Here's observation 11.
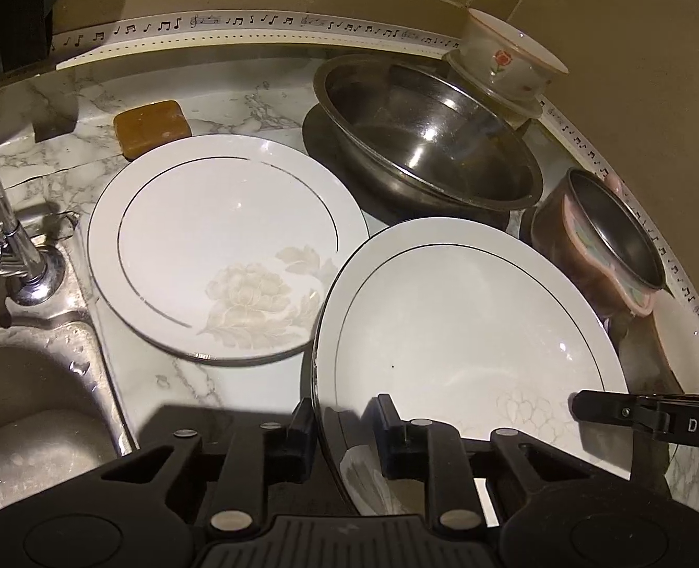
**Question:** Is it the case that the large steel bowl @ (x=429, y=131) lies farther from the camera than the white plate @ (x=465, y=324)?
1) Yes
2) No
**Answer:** 1) Yes

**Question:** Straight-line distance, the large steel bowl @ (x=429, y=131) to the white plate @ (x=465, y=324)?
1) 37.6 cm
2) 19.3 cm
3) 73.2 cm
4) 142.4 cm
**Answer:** 2) 19.3 cm

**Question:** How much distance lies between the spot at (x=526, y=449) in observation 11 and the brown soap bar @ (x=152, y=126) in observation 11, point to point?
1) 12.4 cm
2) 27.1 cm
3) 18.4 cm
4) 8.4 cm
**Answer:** 2) 27.1 cm

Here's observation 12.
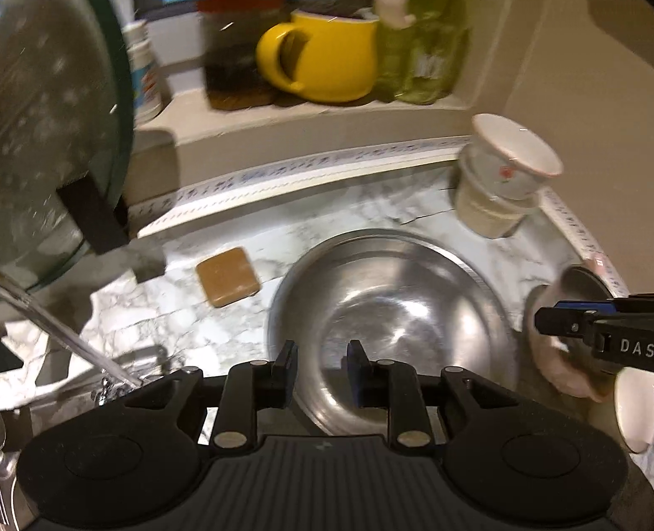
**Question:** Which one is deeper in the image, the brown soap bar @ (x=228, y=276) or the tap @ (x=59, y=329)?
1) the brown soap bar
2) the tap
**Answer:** 1) the brown soap bar

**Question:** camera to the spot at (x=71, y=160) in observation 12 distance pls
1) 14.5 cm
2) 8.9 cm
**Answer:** 1) 14.5 cm

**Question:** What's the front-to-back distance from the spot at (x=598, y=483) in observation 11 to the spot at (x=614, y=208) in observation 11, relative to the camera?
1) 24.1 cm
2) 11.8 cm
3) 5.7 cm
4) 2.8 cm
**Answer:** 1) 24.1 cm

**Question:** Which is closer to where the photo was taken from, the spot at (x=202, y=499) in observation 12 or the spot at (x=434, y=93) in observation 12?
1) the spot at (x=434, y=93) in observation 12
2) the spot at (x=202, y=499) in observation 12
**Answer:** 2) the spot at (x=202, y=499) in observation 12

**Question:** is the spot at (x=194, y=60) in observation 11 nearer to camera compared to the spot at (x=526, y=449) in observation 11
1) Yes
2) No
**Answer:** 2) No

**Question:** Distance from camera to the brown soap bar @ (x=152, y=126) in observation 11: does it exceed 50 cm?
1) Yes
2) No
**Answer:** 2) No

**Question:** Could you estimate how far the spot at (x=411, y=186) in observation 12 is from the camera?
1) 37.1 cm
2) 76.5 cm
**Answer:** 1) 37.1 cm

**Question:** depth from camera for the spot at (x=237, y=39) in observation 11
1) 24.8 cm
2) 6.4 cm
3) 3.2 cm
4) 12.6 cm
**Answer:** 1) 24.8 cm

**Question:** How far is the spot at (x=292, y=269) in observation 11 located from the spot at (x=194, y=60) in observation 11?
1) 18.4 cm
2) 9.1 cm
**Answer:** 1) 18.4 cm

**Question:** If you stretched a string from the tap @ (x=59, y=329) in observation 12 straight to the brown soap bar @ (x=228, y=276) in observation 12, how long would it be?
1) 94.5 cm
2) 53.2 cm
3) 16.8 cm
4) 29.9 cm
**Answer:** 3) 16.8 cm

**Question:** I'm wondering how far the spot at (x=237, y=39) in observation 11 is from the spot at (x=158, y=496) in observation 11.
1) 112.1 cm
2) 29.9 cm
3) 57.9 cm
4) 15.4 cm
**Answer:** 2) 29.9 cm

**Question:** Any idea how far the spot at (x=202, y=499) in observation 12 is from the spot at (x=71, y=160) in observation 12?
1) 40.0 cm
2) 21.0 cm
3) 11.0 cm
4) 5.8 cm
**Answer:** 2) 21.0 cm

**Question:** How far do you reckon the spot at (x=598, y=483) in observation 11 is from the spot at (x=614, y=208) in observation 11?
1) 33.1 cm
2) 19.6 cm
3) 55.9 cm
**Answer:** 1) 33.1 cm

